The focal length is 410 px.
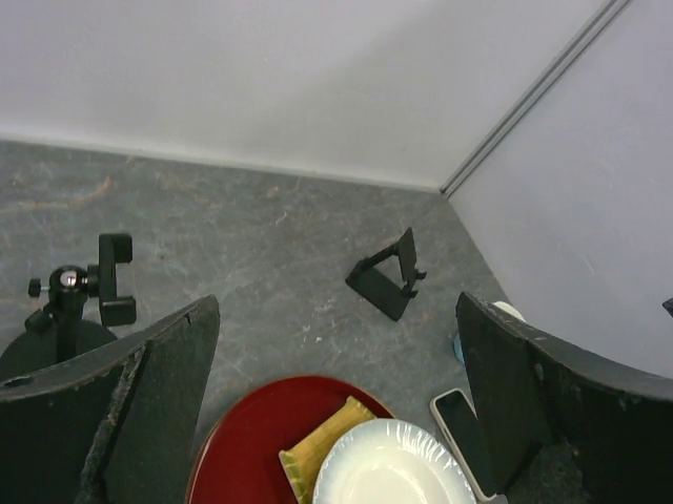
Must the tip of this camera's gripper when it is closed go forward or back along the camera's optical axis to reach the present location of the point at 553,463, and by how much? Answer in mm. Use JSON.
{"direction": "back", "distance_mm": 67}

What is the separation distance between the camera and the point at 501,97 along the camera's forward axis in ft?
2.919

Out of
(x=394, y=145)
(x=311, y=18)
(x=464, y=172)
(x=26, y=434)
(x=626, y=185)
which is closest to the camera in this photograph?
(x=26, y=434)

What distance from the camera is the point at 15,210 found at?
0.511 m

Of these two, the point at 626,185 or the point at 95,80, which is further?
the point at 626,185

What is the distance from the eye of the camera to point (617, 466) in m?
0.064

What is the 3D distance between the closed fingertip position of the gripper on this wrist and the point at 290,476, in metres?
0.366

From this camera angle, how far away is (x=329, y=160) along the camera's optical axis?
86.7 centimetres

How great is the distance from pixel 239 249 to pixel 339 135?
1.078 ft

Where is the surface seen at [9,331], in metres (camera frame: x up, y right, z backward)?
(-0.082, -0.352, -0.431)

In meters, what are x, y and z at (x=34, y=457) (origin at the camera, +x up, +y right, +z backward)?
(-0.030, -0.046, -0.060)

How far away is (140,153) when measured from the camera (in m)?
0.664

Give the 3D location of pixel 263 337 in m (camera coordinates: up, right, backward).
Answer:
(-0.116, -0.109, -0.566)

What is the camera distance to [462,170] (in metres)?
1.044

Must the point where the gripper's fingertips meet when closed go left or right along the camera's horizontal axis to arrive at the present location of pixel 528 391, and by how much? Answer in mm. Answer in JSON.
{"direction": "right", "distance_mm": 44}

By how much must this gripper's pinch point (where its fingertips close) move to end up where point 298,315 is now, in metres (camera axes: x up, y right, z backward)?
(-0.074, -0.065, -0.467)

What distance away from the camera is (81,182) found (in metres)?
0.580

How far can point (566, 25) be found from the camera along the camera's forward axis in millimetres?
791

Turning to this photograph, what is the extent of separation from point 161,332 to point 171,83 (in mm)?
619

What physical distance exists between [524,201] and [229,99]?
2.165 feet

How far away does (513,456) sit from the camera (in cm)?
10.1

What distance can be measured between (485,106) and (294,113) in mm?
434

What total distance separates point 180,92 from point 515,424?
2.210 ft

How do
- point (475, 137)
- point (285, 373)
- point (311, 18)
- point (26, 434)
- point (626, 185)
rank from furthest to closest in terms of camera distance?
point (475, 137) > point (626, 185) > point (311, 18) > point (285, 373) > point (26, 434)

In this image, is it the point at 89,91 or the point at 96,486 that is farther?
the point at 89,91

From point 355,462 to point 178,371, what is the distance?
1.372 feet
